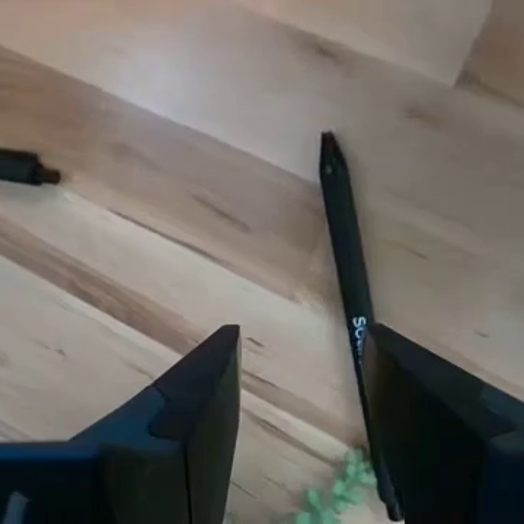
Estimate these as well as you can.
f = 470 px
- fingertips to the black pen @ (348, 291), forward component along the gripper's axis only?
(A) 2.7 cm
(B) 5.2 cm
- (B)
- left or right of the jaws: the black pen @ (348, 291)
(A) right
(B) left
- (A)
